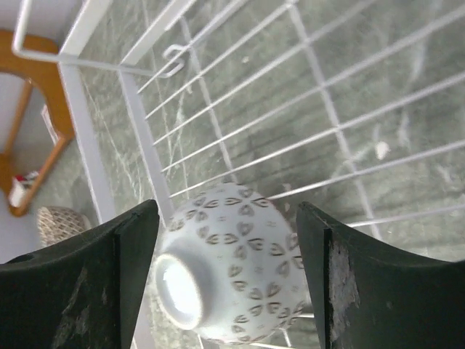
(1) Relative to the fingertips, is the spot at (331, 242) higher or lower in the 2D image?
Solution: lower
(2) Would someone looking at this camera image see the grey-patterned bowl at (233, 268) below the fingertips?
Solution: yes
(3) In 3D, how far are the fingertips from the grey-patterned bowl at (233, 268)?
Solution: 1.6 inches
